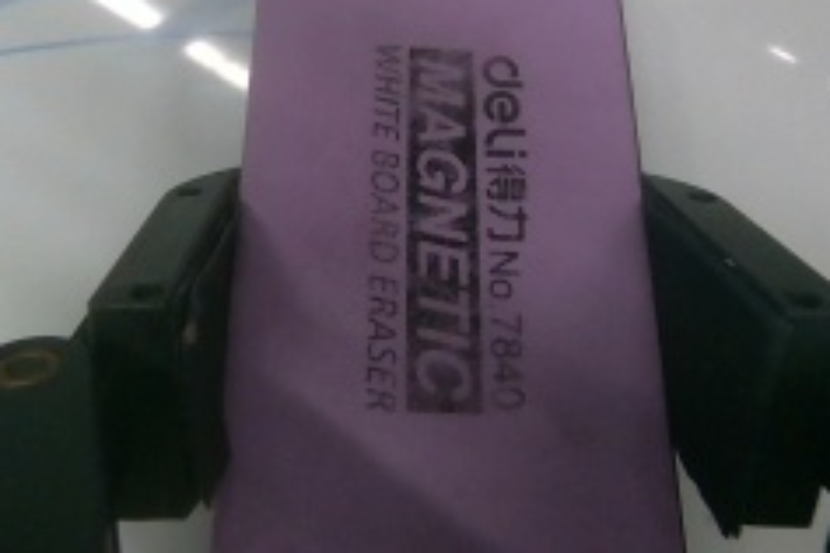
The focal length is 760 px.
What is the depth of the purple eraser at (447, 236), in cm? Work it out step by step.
Real span ≈ 4.3 cm
Opposite edges: (239, 236), (642, 236)
Span in pixels = 642 − 239 = 403 px
Distance = focal length × real span ÷ span in pixels = 760 × 4.3 ÷ 403 = 8.1 cm
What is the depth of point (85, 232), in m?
0.119
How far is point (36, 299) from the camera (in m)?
0.115
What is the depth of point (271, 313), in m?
0.079
